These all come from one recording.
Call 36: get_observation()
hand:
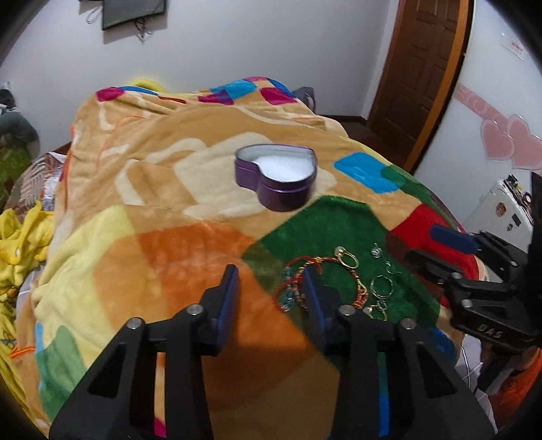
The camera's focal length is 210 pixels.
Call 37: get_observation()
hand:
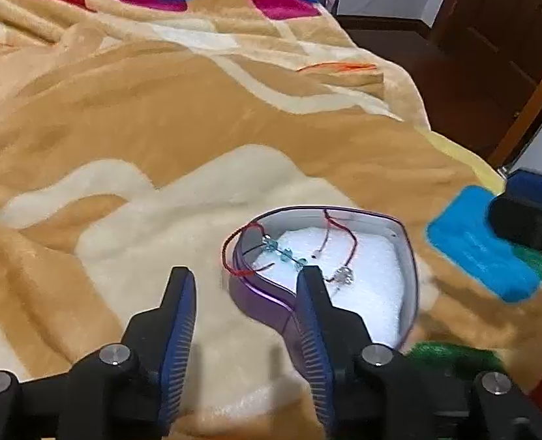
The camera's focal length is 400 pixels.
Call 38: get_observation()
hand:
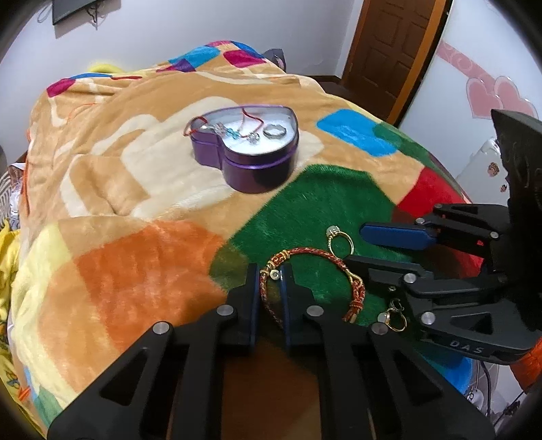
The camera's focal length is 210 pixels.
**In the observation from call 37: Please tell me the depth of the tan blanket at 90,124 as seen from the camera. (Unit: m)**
Looks like 0.231 meters.

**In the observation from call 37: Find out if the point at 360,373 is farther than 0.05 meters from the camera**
yes

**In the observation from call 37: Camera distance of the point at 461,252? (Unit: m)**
Maybe 0.261 meters.

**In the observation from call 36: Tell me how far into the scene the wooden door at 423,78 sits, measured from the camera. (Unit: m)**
Its depth is about 1.085 meters.

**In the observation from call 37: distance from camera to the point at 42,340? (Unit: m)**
It's 0.161 meters away.

